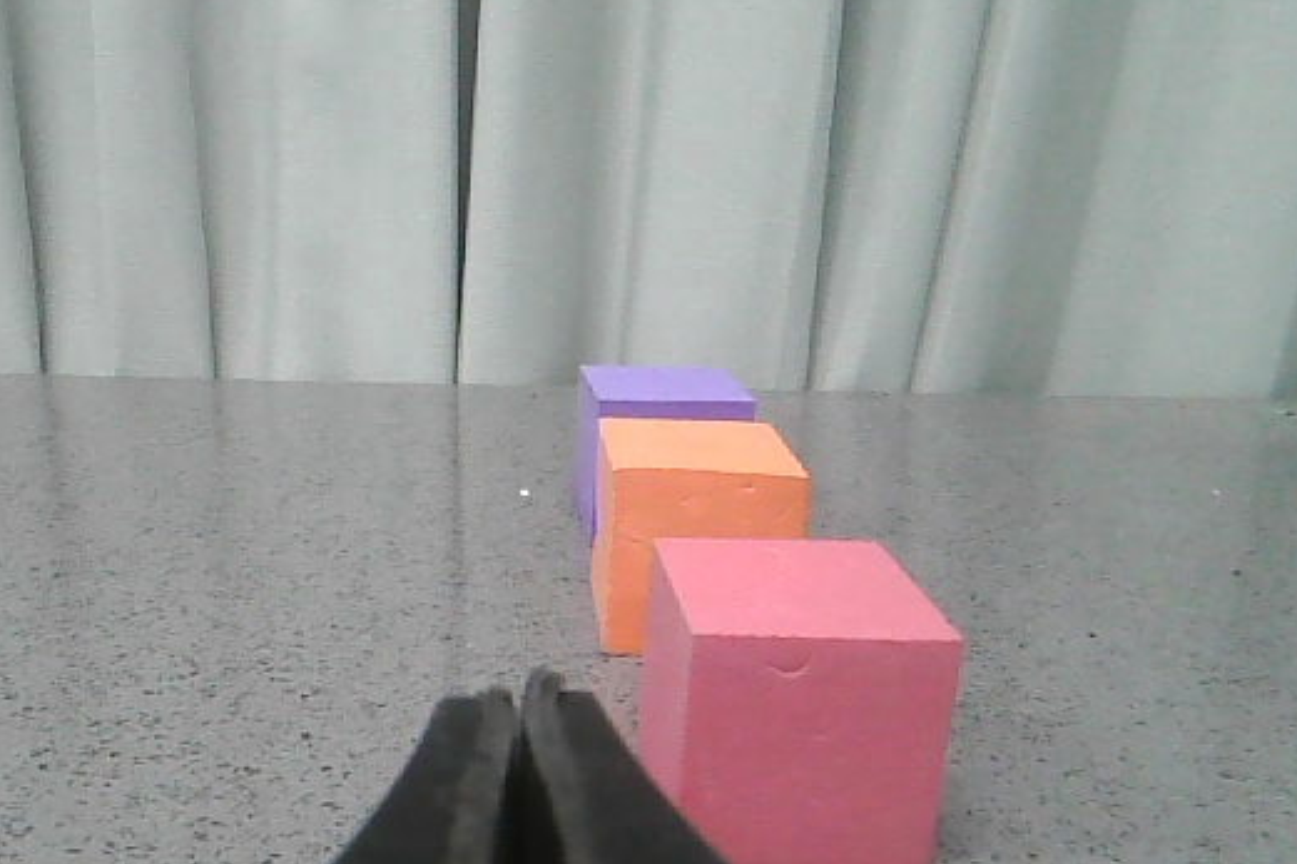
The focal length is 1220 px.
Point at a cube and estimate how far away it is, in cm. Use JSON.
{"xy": [802, 666], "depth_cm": 26.4}
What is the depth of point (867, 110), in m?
0.699
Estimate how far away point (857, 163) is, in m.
0.710
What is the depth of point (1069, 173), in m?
0.721
